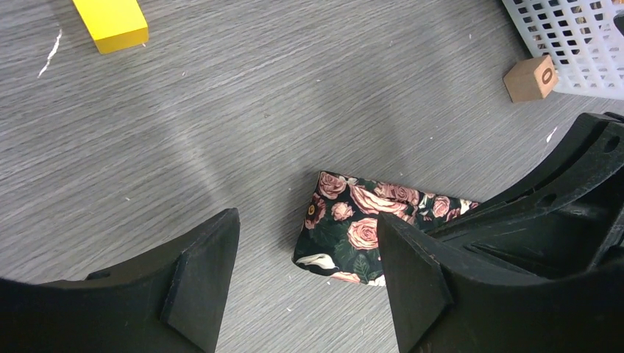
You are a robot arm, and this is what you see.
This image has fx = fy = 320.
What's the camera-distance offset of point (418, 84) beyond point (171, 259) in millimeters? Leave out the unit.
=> 177
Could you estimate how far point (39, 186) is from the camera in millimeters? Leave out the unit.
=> 157
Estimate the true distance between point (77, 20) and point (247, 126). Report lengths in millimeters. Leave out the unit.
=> 100
